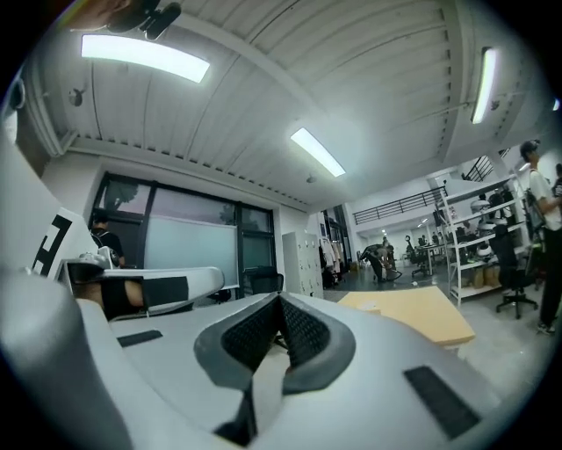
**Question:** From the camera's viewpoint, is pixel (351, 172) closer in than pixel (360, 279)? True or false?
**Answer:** true

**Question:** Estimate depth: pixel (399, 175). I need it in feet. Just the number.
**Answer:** 7.5

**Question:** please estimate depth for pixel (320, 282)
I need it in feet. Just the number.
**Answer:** 9.8

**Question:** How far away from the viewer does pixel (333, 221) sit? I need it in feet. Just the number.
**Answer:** 17.6

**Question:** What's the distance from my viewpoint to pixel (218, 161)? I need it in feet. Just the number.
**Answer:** 6.2

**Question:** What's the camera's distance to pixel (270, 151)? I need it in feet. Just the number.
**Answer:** 6.1

